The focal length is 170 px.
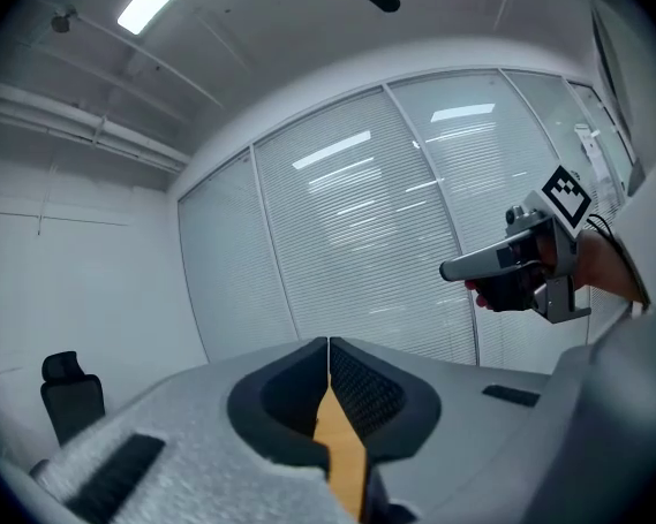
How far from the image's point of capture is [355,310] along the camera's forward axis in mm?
1009

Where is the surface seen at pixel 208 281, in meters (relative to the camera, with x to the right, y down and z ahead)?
(-1.051, 0.183, 1.350)

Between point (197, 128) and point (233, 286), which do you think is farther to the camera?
point (197, 128)

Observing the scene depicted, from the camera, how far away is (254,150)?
1168 millimetres

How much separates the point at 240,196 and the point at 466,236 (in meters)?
1.561

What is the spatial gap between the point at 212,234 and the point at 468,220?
185.2 centimetres

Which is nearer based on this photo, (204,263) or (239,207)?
(239,207)

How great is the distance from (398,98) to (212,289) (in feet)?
6.799

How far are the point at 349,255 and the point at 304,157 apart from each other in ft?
2.420

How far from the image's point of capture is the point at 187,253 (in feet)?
4.710

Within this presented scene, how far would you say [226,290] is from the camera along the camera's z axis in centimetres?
128.4

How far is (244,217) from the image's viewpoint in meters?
1.208

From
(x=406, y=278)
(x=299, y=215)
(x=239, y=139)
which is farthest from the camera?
(x=239, y=139)

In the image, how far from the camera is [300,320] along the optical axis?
1.111 m

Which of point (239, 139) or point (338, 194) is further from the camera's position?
point (239, 139)

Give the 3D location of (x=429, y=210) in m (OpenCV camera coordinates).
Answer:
(0.571, -0.287, 0.871)

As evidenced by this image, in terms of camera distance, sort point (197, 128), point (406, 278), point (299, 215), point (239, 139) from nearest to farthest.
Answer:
point (406, 278)
point (299, 215)
point (239, 139)
point (197, 128)

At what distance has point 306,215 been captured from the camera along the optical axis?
1075 mm

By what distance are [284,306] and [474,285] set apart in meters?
1.092

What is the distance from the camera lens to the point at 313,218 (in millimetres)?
1062

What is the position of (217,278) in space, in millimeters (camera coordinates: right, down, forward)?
(-926, 144, 1313)

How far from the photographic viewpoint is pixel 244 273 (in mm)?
1222

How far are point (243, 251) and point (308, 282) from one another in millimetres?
560
